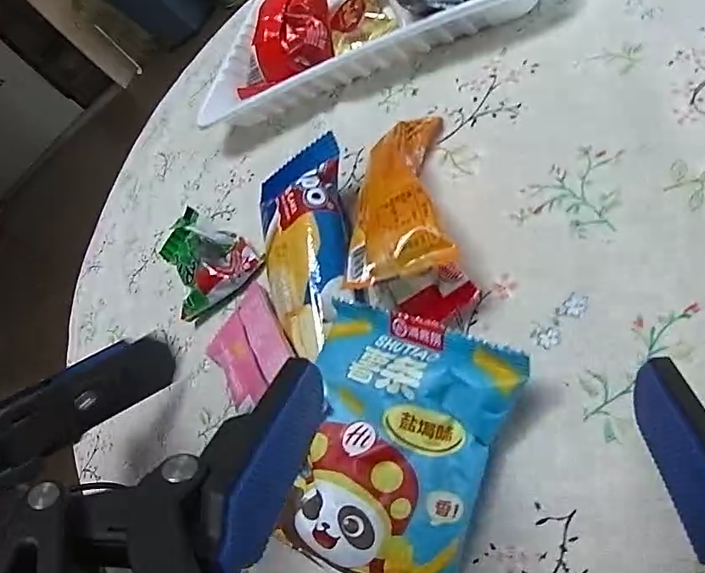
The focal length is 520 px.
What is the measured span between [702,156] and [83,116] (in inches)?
148.18

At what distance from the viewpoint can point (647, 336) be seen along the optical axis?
5.79 inches

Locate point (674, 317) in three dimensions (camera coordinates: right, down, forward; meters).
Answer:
(0.101, 0.012, 0.143)

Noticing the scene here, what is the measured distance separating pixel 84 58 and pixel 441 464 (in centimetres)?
335.9

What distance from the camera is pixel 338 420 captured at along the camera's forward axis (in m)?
0.171

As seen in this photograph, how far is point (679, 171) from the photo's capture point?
6.28 inches

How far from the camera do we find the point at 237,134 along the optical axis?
39.0cm

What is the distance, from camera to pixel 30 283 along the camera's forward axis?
2526mm

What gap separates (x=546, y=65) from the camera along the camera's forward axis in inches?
8.85

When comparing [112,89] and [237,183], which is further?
[112,89]

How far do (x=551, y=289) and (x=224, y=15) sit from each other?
2.510 m

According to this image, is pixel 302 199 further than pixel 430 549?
Yes

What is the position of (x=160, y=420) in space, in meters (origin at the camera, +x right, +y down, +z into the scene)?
(-0.120, 0.082, 0.297)

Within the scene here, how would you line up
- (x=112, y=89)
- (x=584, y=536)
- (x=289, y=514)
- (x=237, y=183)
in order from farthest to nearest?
(x=112, y=89) > (x=237, y=183) > (x=289, y=514) > (x=584, y=536)

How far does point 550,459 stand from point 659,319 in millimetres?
58

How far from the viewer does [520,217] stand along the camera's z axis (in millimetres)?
199

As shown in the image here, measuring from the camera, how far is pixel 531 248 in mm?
190
